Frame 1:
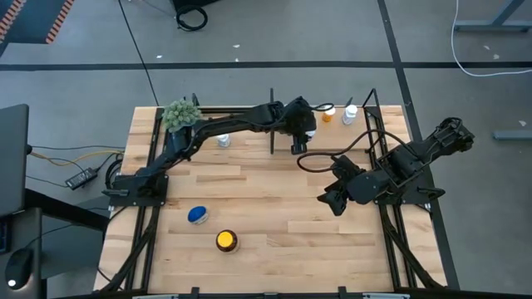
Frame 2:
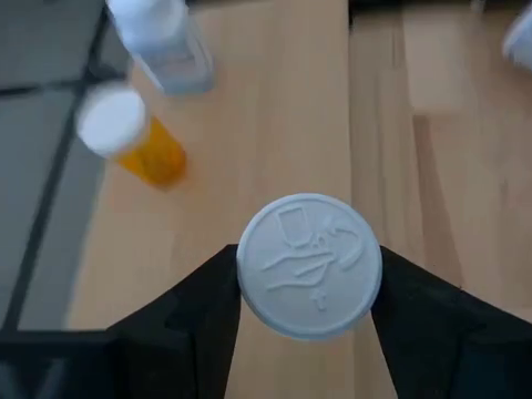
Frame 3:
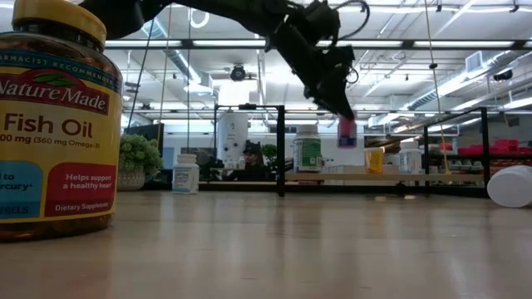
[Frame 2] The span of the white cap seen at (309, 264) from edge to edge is 3.6 centimeters.
